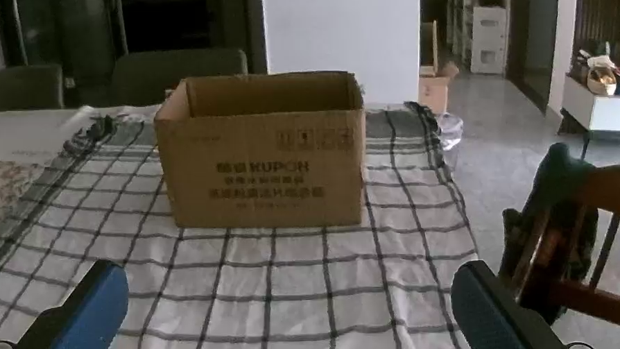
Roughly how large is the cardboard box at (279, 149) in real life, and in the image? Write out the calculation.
Physical size ≈ 22.5 cm
Edge pixels: (159, 151), (364, 148)
Size in the image = √((364 − 159)² + (151 − 148)²) = 205 px
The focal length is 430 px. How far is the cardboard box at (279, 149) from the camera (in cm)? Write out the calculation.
Distance = focal length × physical size ÷ size in the image = 430 × 22.5 ÷ 205 = 47.2 cm
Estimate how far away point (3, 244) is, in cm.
48.0
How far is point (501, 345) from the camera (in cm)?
8.1
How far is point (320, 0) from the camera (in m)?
1.521
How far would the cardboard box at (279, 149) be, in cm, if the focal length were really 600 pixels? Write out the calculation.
Distance = focal length × physical size ÷ size in the image = 600 × 22.5 ÷ 205 = 65.9 cm
